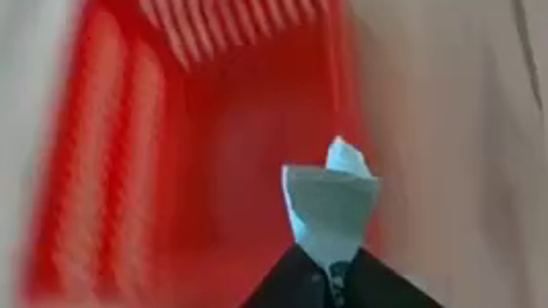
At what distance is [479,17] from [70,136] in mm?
157

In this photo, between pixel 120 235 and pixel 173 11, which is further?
pixel 173 11

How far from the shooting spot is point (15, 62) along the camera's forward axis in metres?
0.383

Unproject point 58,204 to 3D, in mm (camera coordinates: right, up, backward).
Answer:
(-74, -17, -226)

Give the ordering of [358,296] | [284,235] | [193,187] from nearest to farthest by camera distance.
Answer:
1. [358,296]
2. [284,235]
3. [193,187]

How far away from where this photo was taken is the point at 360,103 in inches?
9.93

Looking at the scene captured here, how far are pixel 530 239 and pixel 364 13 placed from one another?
12.0cm

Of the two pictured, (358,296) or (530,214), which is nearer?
(358,296)

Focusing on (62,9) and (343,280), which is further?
(62,9)

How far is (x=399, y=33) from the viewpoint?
261mm

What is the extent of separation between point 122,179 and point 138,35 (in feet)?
0.237

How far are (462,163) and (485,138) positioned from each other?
0.011 metres

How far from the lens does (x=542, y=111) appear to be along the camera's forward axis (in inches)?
8.51

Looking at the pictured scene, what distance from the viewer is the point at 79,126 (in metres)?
0.248

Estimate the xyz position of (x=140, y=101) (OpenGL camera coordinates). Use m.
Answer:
(-0.057, 0.022, -0.283)

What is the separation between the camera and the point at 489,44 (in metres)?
0.239

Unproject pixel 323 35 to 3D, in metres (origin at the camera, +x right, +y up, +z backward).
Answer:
(0.020, 0.048, -0.275)

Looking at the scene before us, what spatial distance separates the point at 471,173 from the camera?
21.7cm

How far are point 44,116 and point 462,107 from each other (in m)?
0.216

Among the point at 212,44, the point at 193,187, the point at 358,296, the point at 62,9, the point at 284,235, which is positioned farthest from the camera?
the point at 62,9

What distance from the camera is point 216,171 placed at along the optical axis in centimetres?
26.6

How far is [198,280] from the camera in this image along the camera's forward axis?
0.579 feet

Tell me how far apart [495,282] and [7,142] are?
0.258 metres
